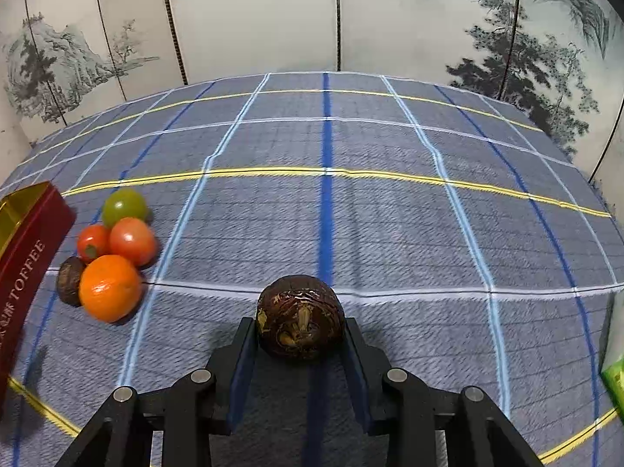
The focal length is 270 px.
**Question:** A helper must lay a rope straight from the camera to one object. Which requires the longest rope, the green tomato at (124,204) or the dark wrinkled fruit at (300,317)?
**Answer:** the green tomato

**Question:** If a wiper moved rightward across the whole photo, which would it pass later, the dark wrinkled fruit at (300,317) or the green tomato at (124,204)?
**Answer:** the dark wrinkled fruit

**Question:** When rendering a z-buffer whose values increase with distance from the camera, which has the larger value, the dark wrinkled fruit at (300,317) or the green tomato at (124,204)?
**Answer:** the green tomato

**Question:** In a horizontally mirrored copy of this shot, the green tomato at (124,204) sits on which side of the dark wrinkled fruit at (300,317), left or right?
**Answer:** right

